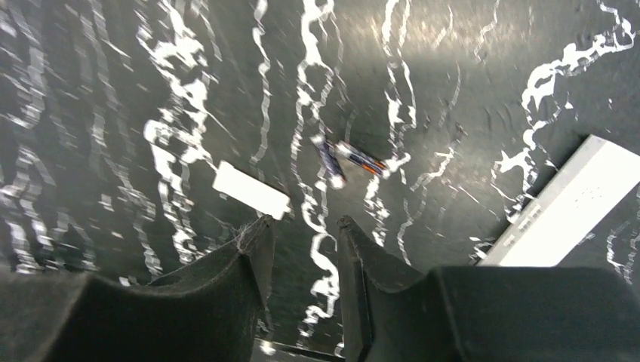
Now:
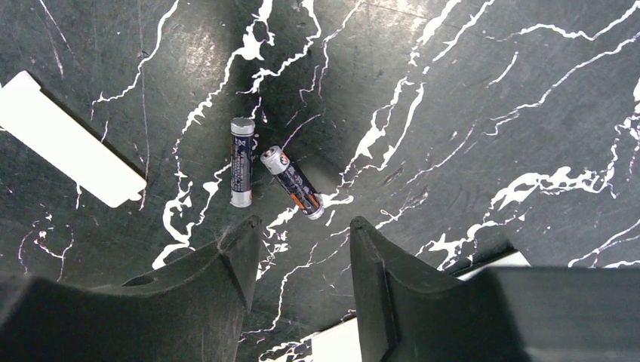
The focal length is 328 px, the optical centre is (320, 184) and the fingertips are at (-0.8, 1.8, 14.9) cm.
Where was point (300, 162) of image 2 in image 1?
[361, 145]
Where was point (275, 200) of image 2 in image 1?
[356, 176]
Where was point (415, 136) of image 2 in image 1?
[422, 93]
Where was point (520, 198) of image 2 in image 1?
[549, 91]
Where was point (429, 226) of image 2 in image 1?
[484, 151]
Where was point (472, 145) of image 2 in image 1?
[468, 76]
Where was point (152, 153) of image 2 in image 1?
[286, 178]
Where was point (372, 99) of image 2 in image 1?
[379, 85]
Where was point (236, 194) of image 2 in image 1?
[332, 180]
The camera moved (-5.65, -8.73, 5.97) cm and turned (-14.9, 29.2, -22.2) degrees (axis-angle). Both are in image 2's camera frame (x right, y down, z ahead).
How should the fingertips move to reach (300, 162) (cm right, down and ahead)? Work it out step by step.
In image 1: (361, 145)
Lens distortion: small
With the camera's turn undone = (361, 145) rotated by (14.9, -29.2, 22.2) degrees = (220, 35)
Disparity in y = 35 − 162 = -127 px
Pixels from centre = 35 − 184 = -149 px
Depth = (focal length × move down − pixels from centre × move ahead) ÷ disparity = (328 × (-8.73) − (-149) × 5.97) ÷ (-127) = (-2863.44 − (-889.53)) ÷ (-127) = -1973.91 ÷ (-127) = 15.5 cm
Right of the camera = (x − centre x) × depth ÷ focal length = (300 − 320) × 15.5 ÷ 328 = -0.9 cm
Down from the camera = (y − centre y) × depth ÷ focal length = (162 − 184) × 15.5 ÷ 328 = -1.0 cm
Offset = (right, down, depth) − fingertips = (-0.9, -1.0, 15.5) − (-0.8, 1.8, 14.9) = (-0.1, -2.8, 0.6) cm
Is that point where the fingertips would close? no
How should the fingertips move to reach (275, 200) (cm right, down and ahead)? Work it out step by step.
In image 1: (356, 176)
Lens distortion: small
With the camera's turn undone = (356, 176) rotated by (14.9, -29.2, 22.2) degrees = (202, 65)
Disparity in y = 65 − 200 = -135 px
Pixels from centre = 65 − 184 = -119 px
Depth = (focal length × move down − pixels from centre × move ahead) ÷ disparity = (328 × (-8.73) − (-119) × 5.97) ÷ (-135) = (-2863.44 − (-710.43)) ÷ (-135) = -2153.01 ÷ (-135) = 15.9 cm
Right of the camera = (x − centre x) × depth ÷ focal length = (275 − 320) × 15.9 ÷ 328 = -2.2 cm
Down from the camera = (y − centre y) × depth ÷ focal length = (200 − 184) × 15.9 ÷ 328 = 0.8 cm
Offset = (right, down, depth) − fingertips = (-2.2, 0.8, 15.9) − (-0.8, 1.8, 14.9) = (-1.4, -1.0, 1.0) cm
Is that point where the fingertips would close? maybe
